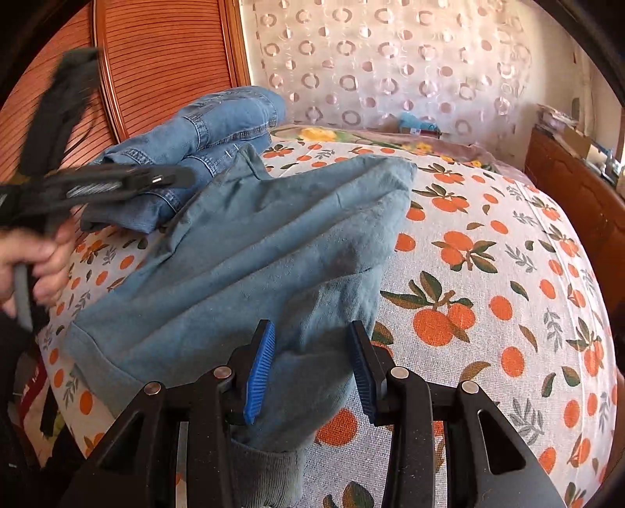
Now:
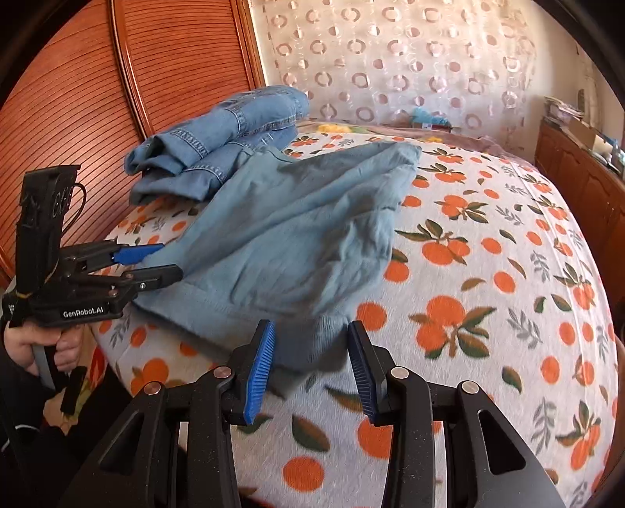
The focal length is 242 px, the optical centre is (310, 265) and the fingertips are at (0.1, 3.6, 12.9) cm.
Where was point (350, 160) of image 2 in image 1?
[333, 180]
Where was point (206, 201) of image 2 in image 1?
[157, 230]
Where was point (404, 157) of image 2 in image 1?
[396, 180]
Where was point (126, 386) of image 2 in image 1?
[80, 449]
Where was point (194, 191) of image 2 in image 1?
[141, 221]
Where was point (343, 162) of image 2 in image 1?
[324, 183]
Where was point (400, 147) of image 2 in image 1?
[392, 165]
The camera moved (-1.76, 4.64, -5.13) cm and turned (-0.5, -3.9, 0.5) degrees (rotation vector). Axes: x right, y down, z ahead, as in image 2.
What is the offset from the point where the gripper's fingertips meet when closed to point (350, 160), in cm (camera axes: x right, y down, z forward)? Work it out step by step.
Same point in image 1: (333, 180)
Lens distortion: too large to triangulate
Depth ≈ 27.2 cm
Right of the camera ≈ 4.8 cm
Down from the camera ≈ -12.8 cm
From the fingertips = (right, down, depth) - fingertips = (4.8, -12.8, 27.2) - (0.1, 3.6, 12.9) = (4.7, -16.4, 14.3) cm
Between the fingers? no
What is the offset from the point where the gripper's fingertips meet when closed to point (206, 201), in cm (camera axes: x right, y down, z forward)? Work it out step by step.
Same point in image 1: (157, 230)
Lens distortion: too large to triangulate
Depth ≈ 30.5 cm
Right of the camera ≈ -14.6 cm
Down from the camera ≈ -9.0 cm
From the fingertips = (right, down, depth) - fingertips = (-14.6, -9.0, 30.5) - (0.1, 3.6, 12.9) = (-14.7, -12.6, 17.6) cm
Between the fingers? no
